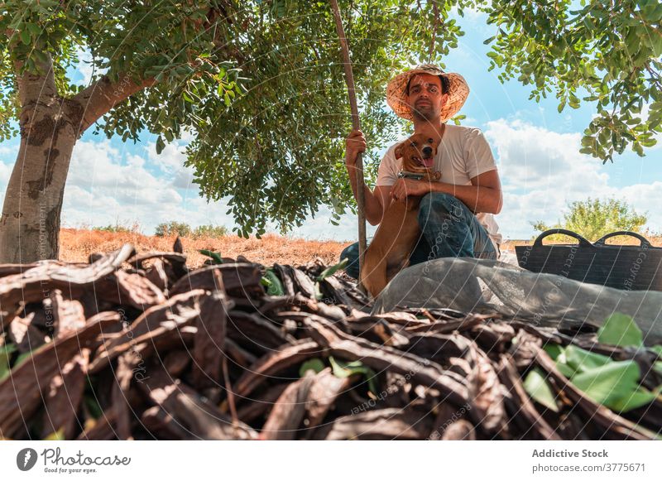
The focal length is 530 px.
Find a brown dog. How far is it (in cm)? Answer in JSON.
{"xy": [400, 219], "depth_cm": 221.6}
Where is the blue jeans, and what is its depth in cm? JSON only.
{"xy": [439, 233], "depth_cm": 214.4}
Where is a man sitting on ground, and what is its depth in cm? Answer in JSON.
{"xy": [456, 164], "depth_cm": 235.5}
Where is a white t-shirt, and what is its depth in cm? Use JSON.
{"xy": [453, 165], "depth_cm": 233.3}
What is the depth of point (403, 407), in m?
0.916
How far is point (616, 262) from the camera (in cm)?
250.6
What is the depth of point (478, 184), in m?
2.324
